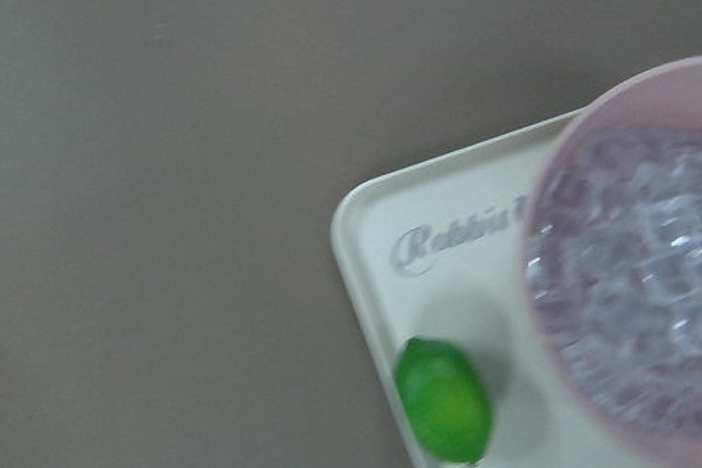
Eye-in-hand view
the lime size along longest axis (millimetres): 69
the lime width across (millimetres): 42
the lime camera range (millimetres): 346
